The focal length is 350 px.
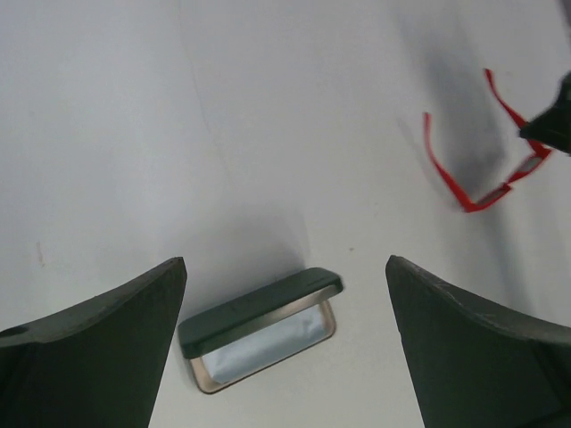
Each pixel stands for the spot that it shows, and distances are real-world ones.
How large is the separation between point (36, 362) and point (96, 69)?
1.304ft

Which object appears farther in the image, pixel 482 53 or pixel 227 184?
pixel 482 53

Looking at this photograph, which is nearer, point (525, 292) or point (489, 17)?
point (525, 292)

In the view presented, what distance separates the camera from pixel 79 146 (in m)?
0.359

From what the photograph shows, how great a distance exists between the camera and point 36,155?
13.61 inches

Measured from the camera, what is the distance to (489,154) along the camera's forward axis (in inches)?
20.50

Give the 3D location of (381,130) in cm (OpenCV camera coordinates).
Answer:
(12.5, -11.7, 47.0)

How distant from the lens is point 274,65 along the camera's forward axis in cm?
43.7

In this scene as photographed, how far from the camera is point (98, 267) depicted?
1.144 ft

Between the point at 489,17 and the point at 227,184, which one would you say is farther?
the point at 489,17

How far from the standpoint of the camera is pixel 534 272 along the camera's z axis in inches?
20.28

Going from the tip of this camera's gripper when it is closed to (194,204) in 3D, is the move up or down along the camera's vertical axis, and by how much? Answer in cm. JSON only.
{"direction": "up", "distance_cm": 3.1}

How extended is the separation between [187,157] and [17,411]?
1.147 feet

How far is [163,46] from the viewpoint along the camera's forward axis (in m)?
0.398

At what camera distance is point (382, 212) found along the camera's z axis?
1.487 ft

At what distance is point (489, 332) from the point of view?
0.075 metres

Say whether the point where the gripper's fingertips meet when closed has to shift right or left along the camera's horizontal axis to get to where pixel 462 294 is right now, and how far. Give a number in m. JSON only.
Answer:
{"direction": "right", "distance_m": 0.052}

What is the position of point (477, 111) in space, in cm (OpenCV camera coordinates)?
(28.8, -16.0, 52.6)

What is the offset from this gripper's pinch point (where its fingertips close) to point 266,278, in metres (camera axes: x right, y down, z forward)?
(-0.023, 0.053, 0.248)

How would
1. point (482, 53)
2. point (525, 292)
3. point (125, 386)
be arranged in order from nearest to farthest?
point (125, 386) < point (525, 292) < point (482, 53)

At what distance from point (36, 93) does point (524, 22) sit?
28.55 inches

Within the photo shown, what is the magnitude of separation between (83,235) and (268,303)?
200 mm

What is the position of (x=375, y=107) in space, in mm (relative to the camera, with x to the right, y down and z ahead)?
(118, -149, 472)

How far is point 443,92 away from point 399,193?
17.9 cm

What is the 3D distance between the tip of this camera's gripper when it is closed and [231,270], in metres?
0.249

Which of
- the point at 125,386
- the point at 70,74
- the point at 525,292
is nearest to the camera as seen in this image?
the point at 125,386

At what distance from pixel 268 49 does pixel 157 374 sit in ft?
1.363
